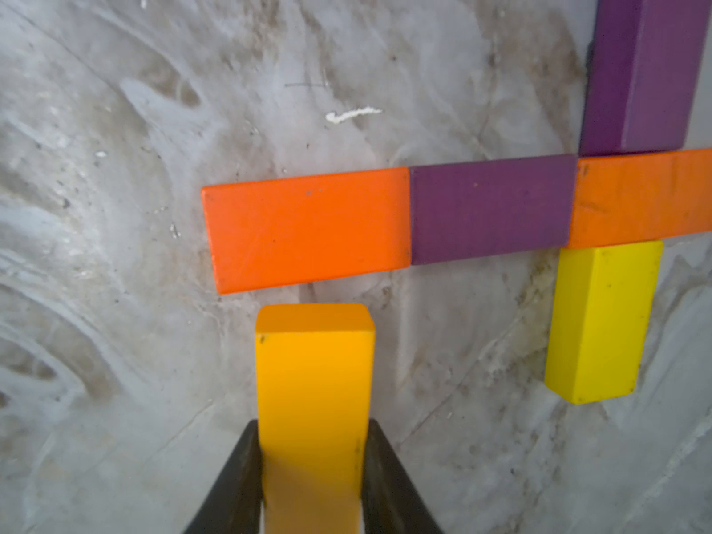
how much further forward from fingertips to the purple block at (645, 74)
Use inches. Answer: 2 inches.
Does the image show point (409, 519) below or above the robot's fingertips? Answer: Below.
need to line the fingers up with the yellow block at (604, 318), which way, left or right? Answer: Right.
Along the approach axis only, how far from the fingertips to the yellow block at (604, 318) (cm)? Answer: 3 centimeters.
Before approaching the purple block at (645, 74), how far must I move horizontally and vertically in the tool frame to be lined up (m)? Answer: Right by 0.10 meters and up by 0.10 meters.
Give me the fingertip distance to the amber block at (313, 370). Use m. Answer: 0.03 meters.
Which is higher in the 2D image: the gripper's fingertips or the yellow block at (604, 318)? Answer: The yellow block at (604, 318).
